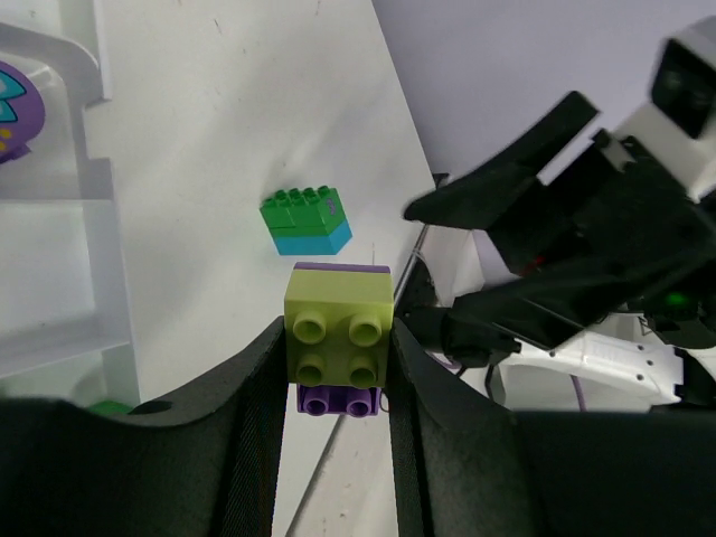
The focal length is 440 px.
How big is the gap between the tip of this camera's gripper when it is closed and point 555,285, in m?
0.12

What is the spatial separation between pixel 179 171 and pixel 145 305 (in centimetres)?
9.8

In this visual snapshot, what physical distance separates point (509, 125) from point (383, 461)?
0.50 meters

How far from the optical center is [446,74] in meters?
0.61

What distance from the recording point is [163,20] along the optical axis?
0.30 meters

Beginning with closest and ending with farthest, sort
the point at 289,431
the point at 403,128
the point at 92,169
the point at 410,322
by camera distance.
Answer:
1. the point at 92,169
2. the point at 289,431
3. the point at 410,322
4. the point at 403,128

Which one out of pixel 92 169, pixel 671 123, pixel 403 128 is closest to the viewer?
pixel 671 123

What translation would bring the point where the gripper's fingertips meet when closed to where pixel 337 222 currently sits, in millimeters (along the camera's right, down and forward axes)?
(-10, -59, 222)

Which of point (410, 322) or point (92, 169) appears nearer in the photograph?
point (92, 169)

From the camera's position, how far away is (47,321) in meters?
0.24

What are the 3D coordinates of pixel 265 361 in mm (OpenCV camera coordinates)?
(-21, 21, 103)

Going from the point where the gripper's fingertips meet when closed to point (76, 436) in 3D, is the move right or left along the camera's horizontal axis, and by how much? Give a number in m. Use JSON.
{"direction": "left", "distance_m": 0.018}

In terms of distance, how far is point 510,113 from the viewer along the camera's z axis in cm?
61.9

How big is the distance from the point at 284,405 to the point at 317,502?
14.67 inches

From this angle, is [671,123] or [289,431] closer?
[671,123]

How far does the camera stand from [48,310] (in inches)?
9.47

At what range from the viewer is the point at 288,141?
41.2cm

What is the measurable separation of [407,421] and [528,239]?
0.684 ft

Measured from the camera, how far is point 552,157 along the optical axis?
253 mm

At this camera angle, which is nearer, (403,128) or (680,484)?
(680,484)

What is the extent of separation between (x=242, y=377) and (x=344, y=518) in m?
0.48

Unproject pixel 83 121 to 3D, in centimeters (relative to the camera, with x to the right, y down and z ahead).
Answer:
(-15.5, -8.5, 24.5)

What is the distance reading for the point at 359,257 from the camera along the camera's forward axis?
20.54 inches

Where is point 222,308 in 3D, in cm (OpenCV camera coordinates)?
(-10.7, 2.9, 34.8)

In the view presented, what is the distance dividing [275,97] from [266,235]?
126 mm

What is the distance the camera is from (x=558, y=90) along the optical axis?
571mm

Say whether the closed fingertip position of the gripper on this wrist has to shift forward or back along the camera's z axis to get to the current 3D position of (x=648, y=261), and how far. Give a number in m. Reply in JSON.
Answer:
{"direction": "forward", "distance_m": 0.047}
